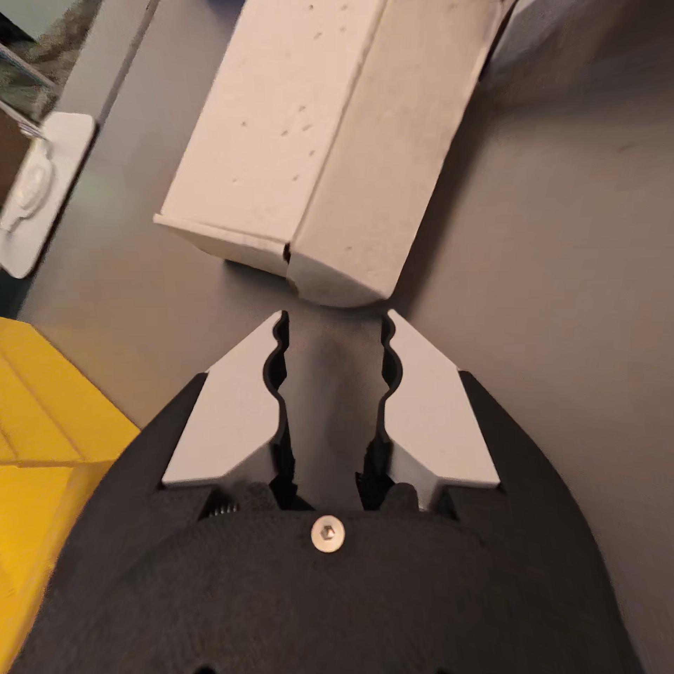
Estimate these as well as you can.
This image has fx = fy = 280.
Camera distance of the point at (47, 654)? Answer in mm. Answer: 41 mm
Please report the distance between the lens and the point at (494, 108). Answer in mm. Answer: 152 mm
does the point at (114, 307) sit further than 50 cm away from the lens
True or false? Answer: False
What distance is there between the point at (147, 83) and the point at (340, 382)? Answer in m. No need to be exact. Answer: 0.41 m
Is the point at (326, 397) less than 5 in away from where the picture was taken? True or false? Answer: False
